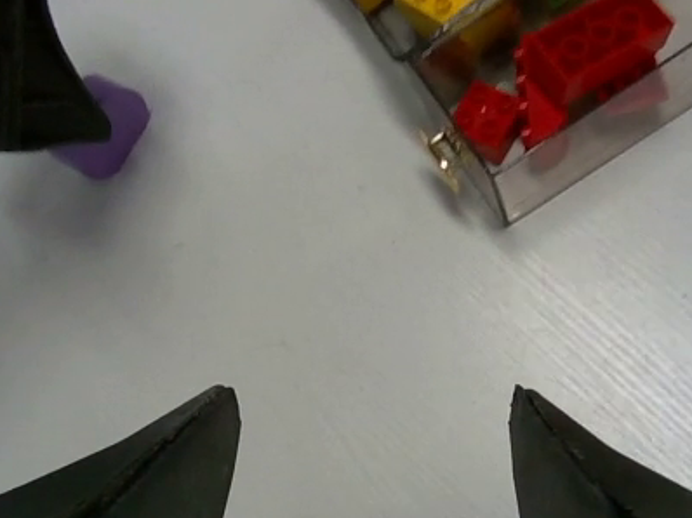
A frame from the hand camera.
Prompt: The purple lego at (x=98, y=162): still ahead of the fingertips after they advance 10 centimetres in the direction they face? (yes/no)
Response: Yes.

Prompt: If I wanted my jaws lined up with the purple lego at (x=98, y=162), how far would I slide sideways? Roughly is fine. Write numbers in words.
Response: Nineteen centimetres left.

